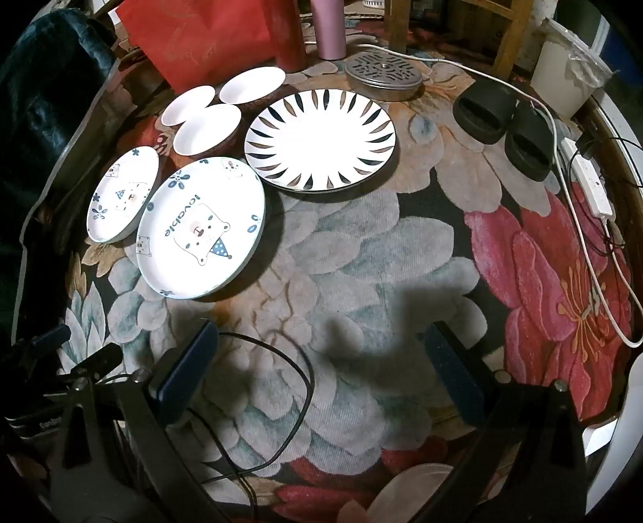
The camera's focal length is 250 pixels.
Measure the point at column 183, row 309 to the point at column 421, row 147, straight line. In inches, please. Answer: 15.0 in
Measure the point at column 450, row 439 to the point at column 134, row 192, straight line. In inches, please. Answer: 22.3 in
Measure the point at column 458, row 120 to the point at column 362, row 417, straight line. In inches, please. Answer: 17.2 in
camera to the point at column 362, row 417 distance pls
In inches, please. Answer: 8.2 in
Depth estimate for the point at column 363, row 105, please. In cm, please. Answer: 30.8 cm
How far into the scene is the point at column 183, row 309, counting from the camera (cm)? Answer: 26.4 cm
